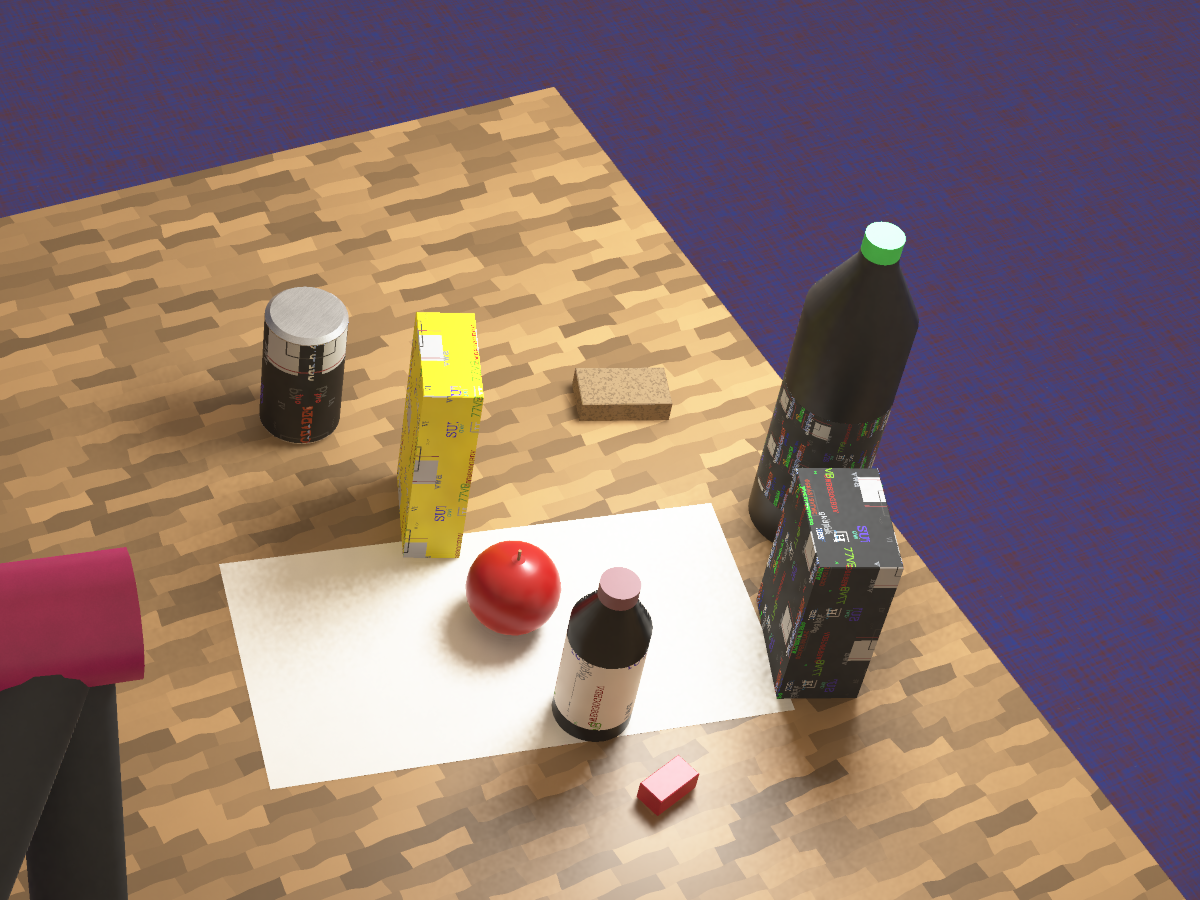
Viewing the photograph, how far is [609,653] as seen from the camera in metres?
1.717

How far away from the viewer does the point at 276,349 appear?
6.173 feet

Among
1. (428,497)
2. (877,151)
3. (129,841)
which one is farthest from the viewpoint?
(877,151)

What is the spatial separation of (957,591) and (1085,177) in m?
0.924

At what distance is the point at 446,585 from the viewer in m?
1.876

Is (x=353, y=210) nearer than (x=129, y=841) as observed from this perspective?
No

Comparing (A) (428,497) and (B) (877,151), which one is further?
(B) (877,151)

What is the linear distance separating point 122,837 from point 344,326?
62.8cm

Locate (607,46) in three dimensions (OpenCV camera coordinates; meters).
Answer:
(0.012, -0.642, 3.802)

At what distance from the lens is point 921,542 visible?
3.172m

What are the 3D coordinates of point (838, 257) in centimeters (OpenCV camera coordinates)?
(35.3, -28.5, 353.6)

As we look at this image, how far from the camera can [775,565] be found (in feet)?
6.077

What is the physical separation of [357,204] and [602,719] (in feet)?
2.019

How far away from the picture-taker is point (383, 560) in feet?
6.183

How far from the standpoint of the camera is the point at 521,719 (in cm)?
179.9

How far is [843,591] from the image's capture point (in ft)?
5.757

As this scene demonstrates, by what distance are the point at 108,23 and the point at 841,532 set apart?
224.0 cm
